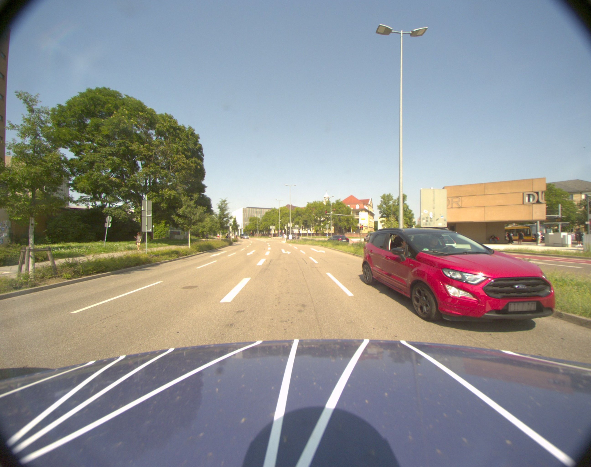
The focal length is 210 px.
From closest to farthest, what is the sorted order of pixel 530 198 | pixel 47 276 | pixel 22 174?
pixel 22 174 → pixel 47 276 → pixel 530 198

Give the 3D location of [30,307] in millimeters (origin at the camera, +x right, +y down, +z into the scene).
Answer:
(-6832, 1826, 5335)

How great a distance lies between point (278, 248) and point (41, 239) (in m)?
24.2

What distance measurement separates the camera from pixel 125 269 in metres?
10.2

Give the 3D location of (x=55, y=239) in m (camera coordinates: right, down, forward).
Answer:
(-28.71, 0.46, 24.73)

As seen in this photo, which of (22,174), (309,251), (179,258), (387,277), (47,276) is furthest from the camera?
(309,251)

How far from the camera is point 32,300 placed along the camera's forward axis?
5889 millimetres

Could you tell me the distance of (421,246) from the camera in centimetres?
525

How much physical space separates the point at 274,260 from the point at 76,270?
8.85 meters

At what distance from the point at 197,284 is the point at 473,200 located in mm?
32070

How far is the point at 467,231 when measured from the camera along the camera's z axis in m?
28.9

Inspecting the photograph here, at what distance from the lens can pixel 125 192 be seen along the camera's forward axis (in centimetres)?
2311

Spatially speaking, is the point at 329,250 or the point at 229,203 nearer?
the point at 329,250

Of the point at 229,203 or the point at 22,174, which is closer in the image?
the point at 22,174

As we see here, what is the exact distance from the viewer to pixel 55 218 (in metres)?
7.13

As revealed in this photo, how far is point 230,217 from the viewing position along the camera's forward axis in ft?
101

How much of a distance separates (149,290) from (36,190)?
15.7 ft

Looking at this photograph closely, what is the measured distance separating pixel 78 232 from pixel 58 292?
2760cm

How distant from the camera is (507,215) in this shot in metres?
24.3

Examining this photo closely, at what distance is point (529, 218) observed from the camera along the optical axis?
927 inches

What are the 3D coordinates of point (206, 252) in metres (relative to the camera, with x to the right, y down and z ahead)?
(-8.73, 1.60, 20.12)

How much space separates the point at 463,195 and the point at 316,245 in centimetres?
1958
